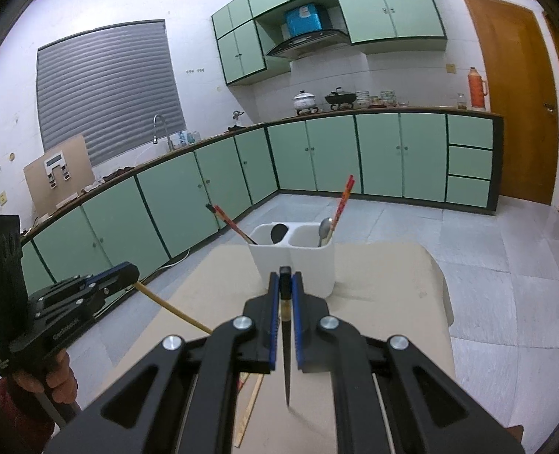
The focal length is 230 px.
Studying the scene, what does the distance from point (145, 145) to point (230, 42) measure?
1.504m

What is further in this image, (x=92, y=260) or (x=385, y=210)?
(x=385, y=210)

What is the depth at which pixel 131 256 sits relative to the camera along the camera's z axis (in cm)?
133.7

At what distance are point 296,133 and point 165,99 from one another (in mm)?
1375

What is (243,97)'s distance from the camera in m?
2.513

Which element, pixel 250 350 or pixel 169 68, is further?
pixel 169 68

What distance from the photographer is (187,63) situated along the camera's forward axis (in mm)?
1823

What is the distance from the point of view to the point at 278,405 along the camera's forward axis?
0.239 m

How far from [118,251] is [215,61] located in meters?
2.300

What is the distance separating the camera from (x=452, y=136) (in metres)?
1.160

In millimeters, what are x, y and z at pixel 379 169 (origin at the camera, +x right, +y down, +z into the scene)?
(818, -473, 1684)

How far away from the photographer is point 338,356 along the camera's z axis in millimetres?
64

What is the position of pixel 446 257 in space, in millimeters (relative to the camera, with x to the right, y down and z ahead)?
(957, 180, 1035)

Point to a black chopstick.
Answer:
(287,362)

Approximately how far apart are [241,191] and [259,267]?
5.545 feet

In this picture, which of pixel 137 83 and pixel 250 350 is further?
pixel 137 83

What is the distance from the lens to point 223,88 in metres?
2.258

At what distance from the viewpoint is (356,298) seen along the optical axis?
1.271 ft
